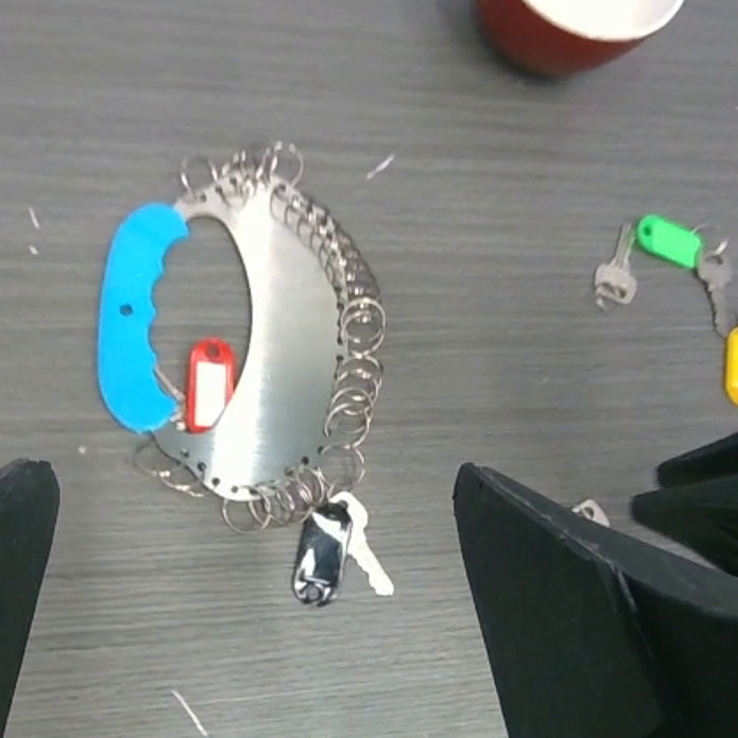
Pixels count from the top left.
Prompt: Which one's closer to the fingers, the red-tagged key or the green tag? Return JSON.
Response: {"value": "red-tagged key"}

